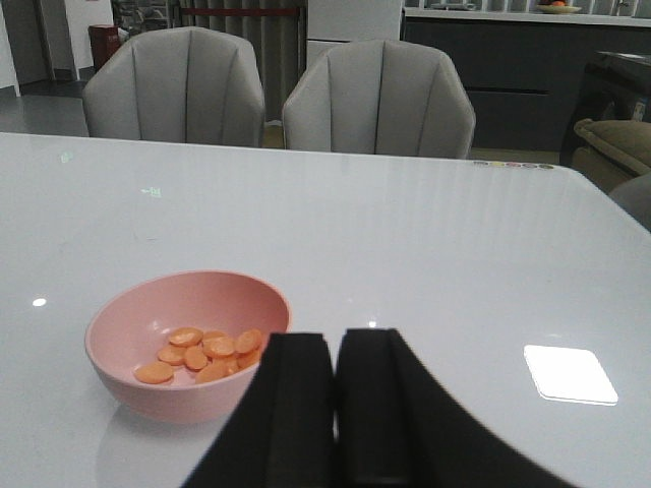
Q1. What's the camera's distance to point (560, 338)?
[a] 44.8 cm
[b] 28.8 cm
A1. a

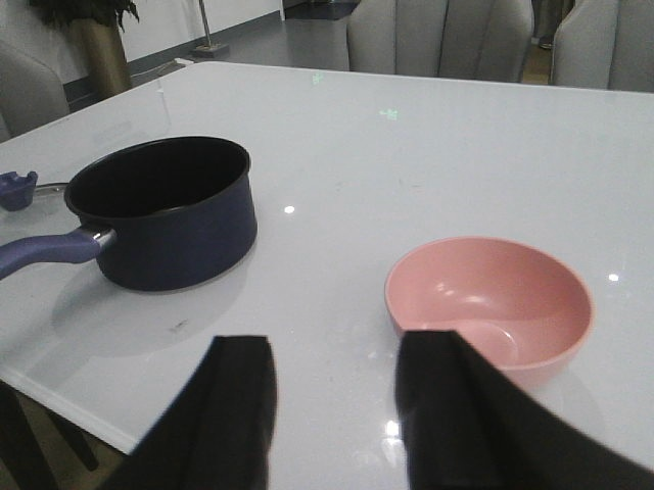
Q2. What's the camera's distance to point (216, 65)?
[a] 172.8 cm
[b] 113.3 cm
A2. b

